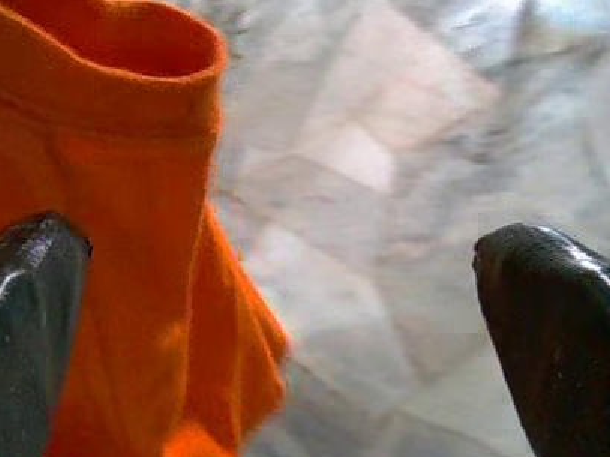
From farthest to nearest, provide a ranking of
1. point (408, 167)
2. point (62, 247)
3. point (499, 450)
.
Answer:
point (408, 167) → point (499, 450) → point (62, 247)

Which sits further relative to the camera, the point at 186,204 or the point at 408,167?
the point at 408,167

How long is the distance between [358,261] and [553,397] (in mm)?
799

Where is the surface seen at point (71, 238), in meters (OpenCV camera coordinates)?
(-0.035, 0.002, 0.086)

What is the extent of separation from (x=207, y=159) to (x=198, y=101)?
0.01 meters

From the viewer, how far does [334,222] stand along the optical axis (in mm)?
911

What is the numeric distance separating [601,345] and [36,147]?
0.281 feet

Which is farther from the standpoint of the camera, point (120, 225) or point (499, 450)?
point (499, 450)

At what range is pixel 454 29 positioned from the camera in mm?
1087

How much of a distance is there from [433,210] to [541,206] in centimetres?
15.0

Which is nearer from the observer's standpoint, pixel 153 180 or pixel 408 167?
pixel 153 180

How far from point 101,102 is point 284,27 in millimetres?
1094

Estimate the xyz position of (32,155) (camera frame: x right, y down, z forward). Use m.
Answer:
(-0.045, -0.012, 0.096)

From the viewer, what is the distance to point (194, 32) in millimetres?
106

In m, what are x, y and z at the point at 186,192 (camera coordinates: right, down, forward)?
(-0.021, -0.006, 0.107)

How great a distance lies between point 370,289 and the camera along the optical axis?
2.816 ft

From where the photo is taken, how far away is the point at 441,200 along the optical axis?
92.0cm

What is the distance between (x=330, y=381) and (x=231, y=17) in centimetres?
72.9

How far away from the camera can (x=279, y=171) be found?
0.96 metres

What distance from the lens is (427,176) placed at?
941 millimetres

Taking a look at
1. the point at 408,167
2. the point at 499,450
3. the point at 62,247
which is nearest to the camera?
the point at 62,247

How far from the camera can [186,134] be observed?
100 millimetres

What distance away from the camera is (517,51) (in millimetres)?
1046
